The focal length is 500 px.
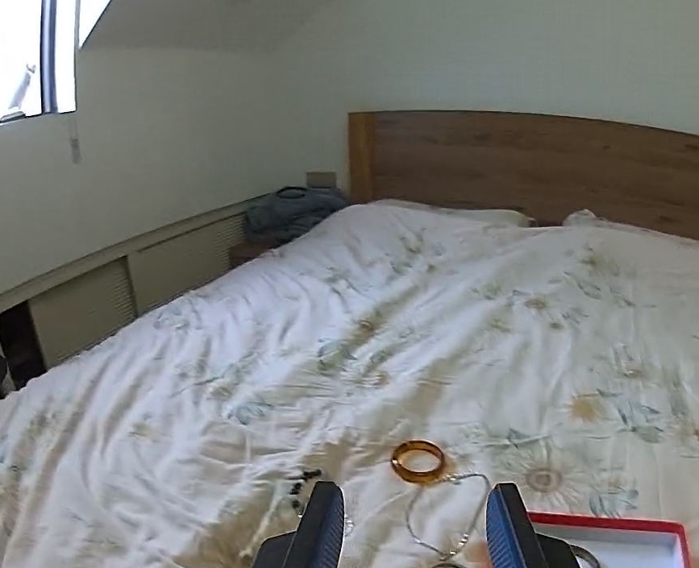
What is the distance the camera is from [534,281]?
50.21 inches

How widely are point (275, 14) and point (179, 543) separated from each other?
2.211m

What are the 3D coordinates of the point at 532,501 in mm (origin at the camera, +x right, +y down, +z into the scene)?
(223, 265, 539)

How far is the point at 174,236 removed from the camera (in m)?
1.997

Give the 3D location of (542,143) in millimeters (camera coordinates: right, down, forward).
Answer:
(747, -588, 1834)

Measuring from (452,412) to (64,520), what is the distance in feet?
1.974

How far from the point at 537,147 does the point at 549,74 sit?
0.322 meters

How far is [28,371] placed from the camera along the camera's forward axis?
146.2 cm

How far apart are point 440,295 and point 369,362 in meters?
0.388

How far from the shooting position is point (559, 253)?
143.7 centimetres

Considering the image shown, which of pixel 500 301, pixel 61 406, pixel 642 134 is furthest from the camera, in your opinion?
pixel 642 134

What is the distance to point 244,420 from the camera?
2.403ft

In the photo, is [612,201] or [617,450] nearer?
[617,450]

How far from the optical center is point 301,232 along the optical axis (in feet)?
7.206

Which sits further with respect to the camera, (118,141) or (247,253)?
(247,253)

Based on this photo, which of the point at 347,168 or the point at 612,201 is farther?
the point at 347,168

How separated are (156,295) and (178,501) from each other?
1506mm

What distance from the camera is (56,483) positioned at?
1.983 feet

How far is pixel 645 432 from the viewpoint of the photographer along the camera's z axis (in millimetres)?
642

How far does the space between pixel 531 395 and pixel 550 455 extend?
0.543 ft

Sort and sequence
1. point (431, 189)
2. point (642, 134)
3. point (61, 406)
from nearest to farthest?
point (61, 406), point (642, 134), point (431, 189)

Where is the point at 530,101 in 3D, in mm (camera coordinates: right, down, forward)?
(709, -774, 1856)

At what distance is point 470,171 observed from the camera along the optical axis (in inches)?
79.15
